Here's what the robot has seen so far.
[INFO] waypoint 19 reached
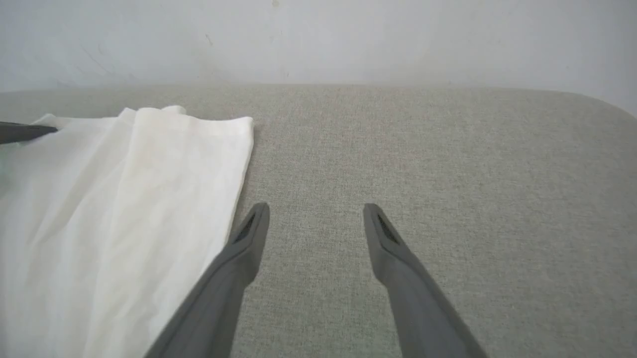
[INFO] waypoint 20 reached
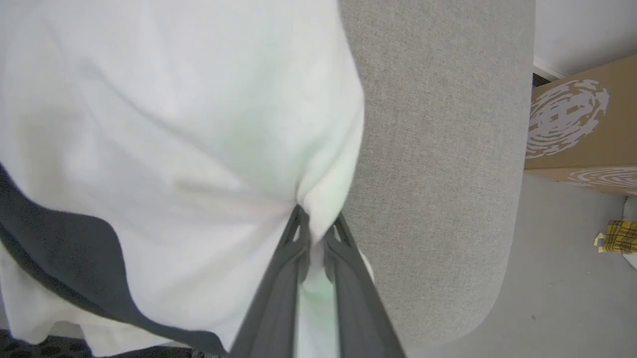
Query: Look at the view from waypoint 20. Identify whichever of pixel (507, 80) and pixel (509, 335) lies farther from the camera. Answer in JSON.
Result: {"result": "pixel (509, 335)"}
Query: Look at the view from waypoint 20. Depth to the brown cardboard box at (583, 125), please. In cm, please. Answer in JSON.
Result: {"result_cm": 53.2}
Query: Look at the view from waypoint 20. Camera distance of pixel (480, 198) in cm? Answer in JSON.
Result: {"result_cm": 21.2}
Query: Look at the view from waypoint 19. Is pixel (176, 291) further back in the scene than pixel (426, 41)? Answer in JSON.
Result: {"result": false}
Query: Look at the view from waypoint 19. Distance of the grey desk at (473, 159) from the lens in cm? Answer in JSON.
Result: {"result_cm": 20.7}
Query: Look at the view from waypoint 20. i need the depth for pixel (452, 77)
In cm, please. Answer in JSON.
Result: {"result_cm": 20.6}
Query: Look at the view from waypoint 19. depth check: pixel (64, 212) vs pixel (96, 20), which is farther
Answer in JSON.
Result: {"result": "pixel (96, 20)"}
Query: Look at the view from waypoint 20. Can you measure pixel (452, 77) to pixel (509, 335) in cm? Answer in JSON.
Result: {"result_cm": 77.7}
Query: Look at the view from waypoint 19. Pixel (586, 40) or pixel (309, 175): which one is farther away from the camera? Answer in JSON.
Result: {"result": "pixel (586, 40)"}
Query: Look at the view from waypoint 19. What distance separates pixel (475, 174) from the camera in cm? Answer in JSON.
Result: {"result_cm": 19.8}
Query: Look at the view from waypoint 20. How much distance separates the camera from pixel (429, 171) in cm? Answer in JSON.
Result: {"result_cm": 19.6}
